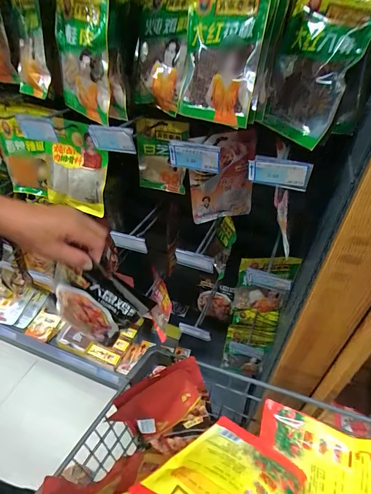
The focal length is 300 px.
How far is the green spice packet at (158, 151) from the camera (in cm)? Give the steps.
Edges: (163, 119), (163, 191)
Actual size ≈ 17.4 cm
Size in pixels = 191 - 119 = 72 px
Depth = focal length * actual size / size in pixels = 300 * 17.4 / 72 = 72.5 cm
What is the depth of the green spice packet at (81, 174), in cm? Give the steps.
Edges: (81, 123), (75, 208)
Actual size ≈ 19.9 cm
Size in pixels = sqrt((81 - 75)^2 + (208 - 123)^2) = 85 px
Depth = focal length * actual size / size in pixels = 300 * 19.9 / 85 = 70.2 cm
